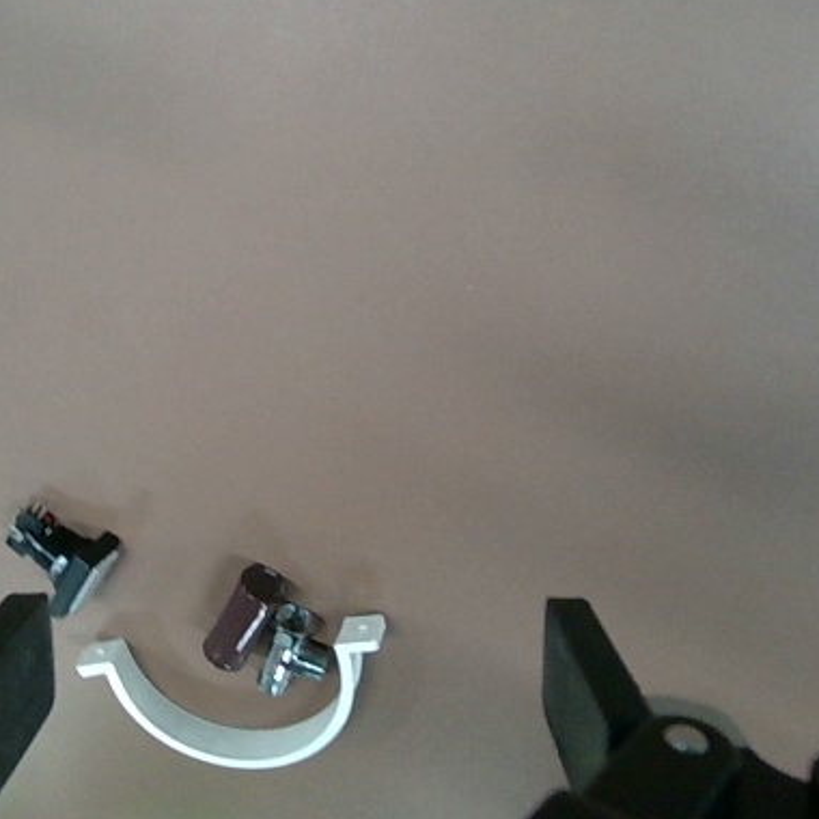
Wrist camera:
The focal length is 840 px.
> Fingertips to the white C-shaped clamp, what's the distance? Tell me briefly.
The gap from the gripper tips to the white C-shaped clamp is around 0.436m.
